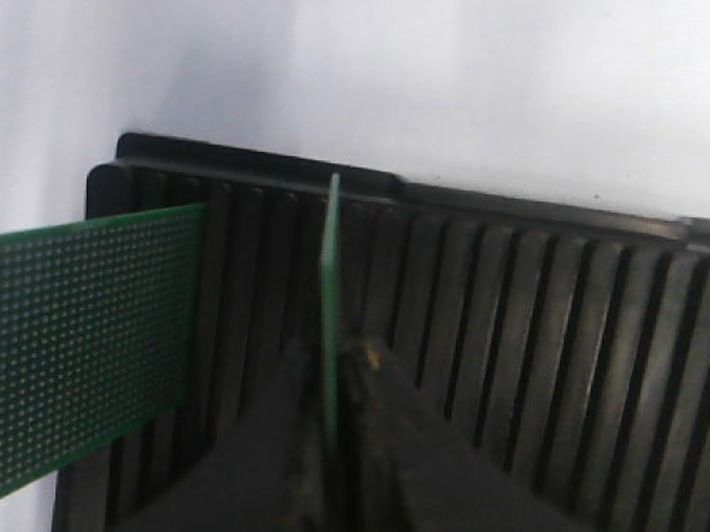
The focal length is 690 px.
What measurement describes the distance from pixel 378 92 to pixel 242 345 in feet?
0.296

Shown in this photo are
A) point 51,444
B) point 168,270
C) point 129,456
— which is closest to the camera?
point 51,444

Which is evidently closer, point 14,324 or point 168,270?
point 14,324

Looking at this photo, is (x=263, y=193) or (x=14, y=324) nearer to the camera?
(x=14, y=324)

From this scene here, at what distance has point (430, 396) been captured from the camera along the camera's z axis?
0.647ft

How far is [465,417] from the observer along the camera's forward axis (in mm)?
198

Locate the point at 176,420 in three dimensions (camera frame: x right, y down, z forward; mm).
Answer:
(-53, 46, 209)

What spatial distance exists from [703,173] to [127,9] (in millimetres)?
190

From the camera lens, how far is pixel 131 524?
66mm

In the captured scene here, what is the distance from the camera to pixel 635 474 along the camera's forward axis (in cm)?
19.5

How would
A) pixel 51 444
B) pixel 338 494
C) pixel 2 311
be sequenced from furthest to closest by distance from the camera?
pixel 51 444 > pixel 2 311 > pixel 338 494

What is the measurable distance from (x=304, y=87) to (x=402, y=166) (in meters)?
0.041

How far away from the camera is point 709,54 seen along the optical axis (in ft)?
0.686

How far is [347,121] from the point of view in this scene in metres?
0.223

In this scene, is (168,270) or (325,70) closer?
(168,270)

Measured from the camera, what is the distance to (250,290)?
197 mm

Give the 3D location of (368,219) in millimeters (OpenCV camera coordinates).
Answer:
(4, -13, 191)

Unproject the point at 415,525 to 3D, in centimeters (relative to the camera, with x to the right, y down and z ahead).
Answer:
(0.6, 2.4, 6.7)

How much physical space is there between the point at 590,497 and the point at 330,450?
0.127 metres

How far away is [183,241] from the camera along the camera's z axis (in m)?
0.188

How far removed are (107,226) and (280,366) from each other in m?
0.074

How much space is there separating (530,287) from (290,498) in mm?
130

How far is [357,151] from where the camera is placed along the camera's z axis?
223 mm
